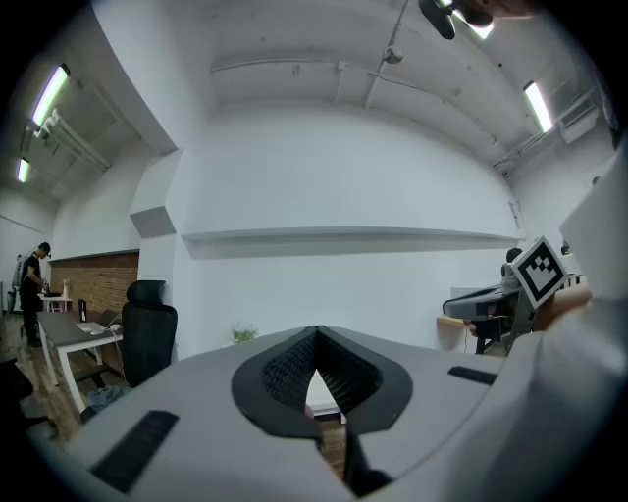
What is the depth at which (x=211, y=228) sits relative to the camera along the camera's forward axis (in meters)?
0.848

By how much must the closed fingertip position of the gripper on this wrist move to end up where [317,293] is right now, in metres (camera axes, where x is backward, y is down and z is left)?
(-0.881, 0.237, -0.014)

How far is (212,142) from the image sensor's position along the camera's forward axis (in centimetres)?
100.2

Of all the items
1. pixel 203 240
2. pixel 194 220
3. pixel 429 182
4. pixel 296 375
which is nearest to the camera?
pixel 296 375

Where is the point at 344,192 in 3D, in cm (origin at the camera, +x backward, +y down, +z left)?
(-97.7, -40.9, -21.3)

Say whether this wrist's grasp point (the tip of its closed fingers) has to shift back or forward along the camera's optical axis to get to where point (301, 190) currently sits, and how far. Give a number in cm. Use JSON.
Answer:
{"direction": "forward", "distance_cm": 84.3}

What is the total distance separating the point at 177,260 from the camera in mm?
779

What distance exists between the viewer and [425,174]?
1110 millimetres

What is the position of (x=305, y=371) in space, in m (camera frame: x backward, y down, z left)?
(-0.096, 0.093, 0.007)

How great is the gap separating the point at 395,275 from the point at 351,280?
0.378 m

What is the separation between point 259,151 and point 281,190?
0.442 metres

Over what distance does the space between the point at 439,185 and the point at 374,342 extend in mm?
1695

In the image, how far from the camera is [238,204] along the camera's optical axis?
89.7 centimetres

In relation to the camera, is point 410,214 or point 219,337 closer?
point 219,337

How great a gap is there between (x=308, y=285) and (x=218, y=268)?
0.665 metres

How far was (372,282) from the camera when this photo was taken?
1043 mm

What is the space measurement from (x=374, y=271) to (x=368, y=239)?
0.247m

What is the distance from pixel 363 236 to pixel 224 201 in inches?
41.19

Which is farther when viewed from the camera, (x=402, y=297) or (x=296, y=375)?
(x=402, y=297)

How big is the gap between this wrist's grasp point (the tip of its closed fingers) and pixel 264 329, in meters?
0.983

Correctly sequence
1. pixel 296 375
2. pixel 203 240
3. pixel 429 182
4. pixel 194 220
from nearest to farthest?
pixel 296 375 → pixel 194 220 → pixel 203 240 → pixel 429 182

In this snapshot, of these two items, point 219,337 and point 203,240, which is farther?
point 203,240

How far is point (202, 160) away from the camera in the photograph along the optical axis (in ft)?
3.120

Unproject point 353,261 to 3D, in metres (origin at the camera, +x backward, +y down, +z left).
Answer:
(-1.064, 0.074, -0.290)

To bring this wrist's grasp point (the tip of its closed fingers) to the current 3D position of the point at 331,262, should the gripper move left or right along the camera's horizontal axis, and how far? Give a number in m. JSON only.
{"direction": "right", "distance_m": 0.113}

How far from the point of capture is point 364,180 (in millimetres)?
1012

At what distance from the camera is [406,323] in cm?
99.9
